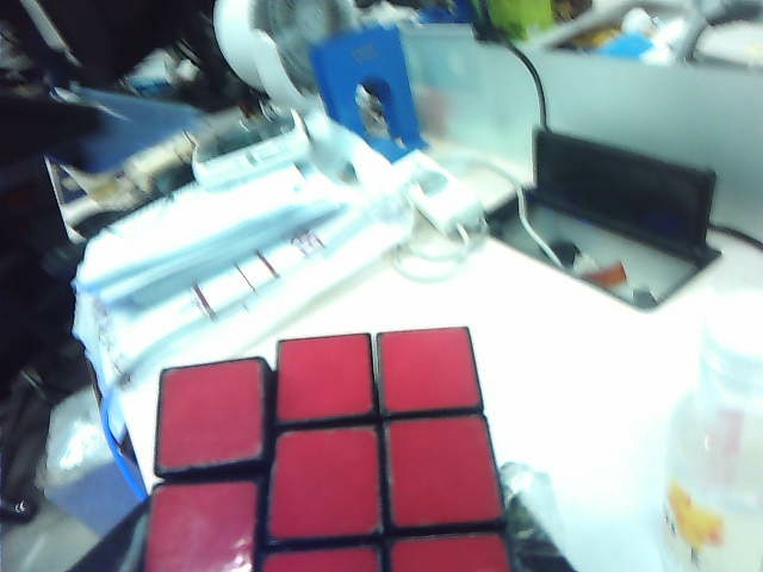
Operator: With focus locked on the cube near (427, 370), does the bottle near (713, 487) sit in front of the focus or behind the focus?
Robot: behind the focus
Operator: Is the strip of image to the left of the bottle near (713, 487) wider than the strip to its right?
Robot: yes
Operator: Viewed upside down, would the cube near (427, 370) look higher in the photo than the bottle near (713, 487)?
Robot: no
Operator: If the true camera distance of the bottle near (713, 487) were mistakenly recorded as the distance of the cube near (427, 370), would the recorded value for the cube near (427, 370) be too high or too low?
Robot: too high
